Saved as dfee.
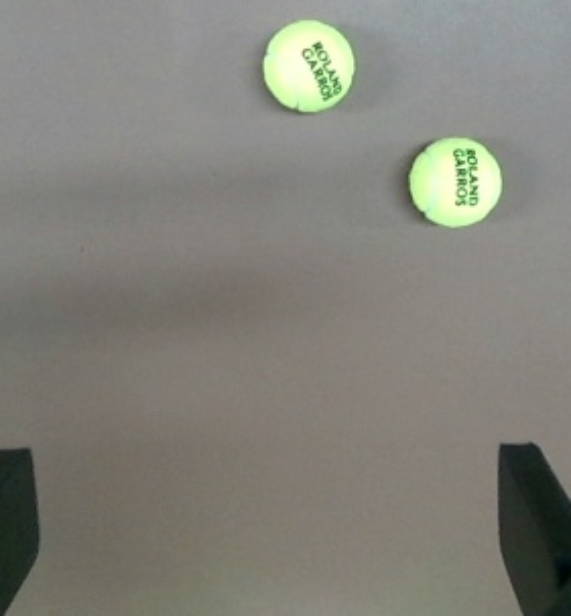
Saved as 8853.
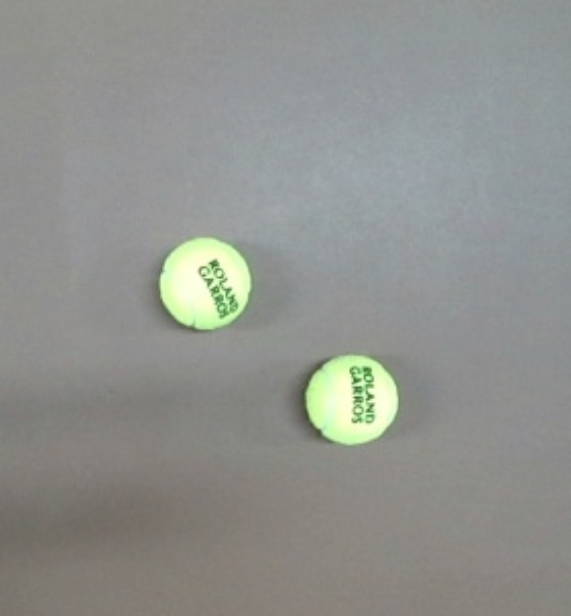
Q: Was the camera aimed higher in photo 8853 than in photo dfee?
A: yes
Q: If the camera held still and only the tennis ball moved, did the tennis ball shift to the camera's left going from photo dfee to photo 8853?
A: yes
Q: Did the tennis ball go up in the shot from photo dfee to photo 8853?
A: no
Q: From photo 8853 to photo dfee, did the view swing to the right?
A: no
